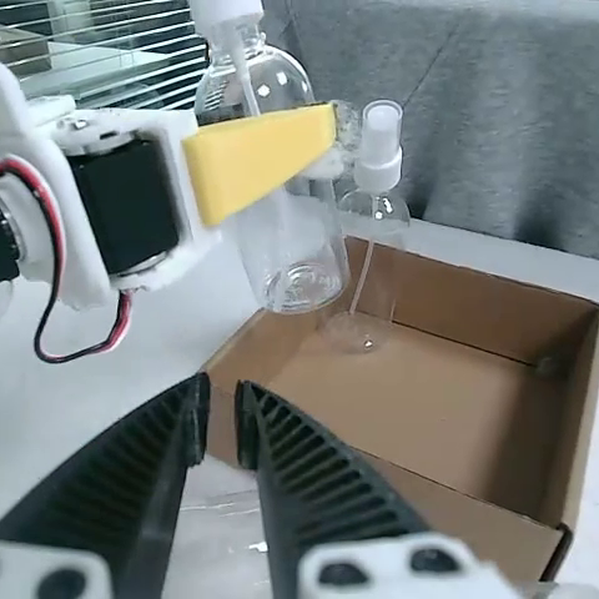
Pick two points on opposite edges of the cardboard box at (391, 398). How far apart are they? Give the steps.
Real size ≈ 15.3 cm
Opposite edges: (217, 353), (587, 449)
Size in pixels = √((587 − 217)² + (449 − 353)²) = 382 px
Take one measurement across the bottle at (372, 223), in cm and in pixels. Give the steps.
Real size ≈ 14.2 cm
Opposite edges: (356, 353), (389, 101)
Size in pixels = √((389 − 356)² + (353 − 101)²) = 254 px
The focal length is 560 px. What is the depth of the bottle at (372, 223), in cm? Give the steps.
Depth = focal length × real size / size in pixels = 560 × 14.2 / 254 = 31.3 cm
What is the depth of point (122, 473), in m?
0.10
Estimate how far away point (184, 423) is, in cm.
11.6
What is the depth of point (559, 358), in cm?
30.9
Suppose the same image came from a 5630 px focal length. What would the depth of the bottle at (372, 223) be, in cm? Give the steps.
Depth = focal length × real size / size in pixels = 5630 × 14.2 / 254 = 314.7 cm
